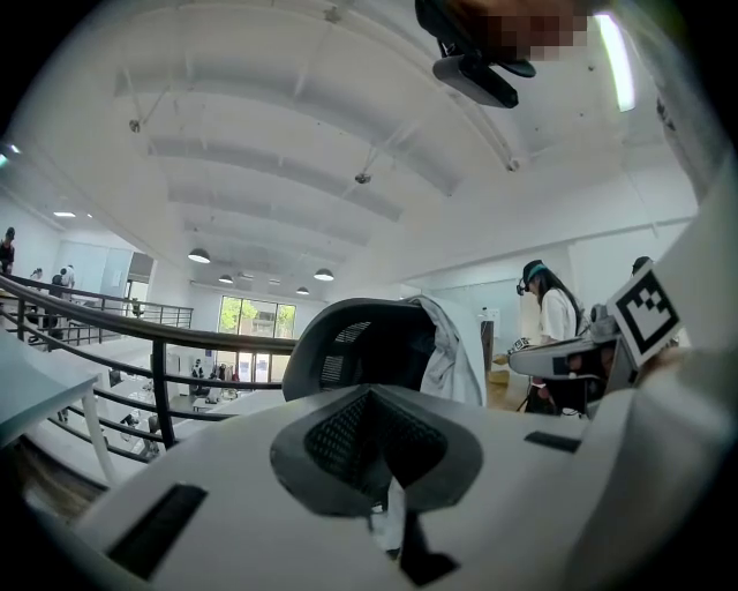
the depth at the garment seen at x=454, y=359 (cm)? Estimated at 16.8cm.
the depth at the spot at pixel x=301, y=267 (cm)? Estimated at 638.9cm.
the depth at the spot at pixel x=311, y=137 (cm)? Estimated at 207.9cm.
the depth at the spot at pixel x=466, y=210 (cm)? Estimated at 251.1cm.
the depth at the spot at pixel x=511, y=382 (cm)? Estimated at 108.1cm.
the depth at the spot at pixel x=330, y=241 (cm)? Estimated at 502.9cm.
